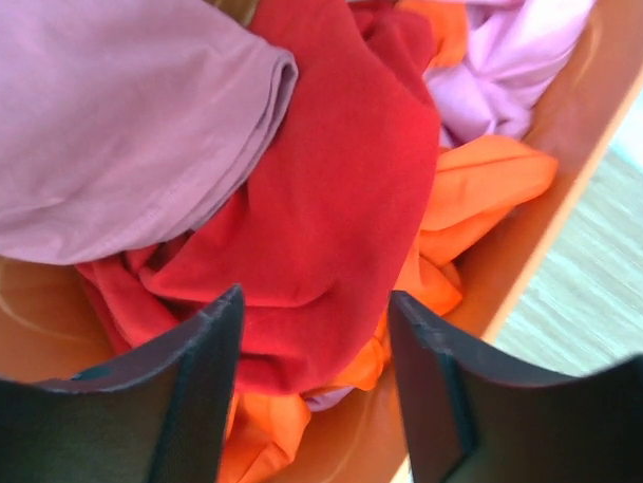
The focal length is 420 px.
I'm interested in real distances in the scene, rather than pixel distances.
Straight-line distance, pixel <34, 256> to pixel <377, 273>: 18.8 cm.
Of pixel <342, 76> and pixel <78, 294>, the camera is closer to pixel <342, 76>.
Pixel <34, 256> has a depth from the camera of 22.8 cm.
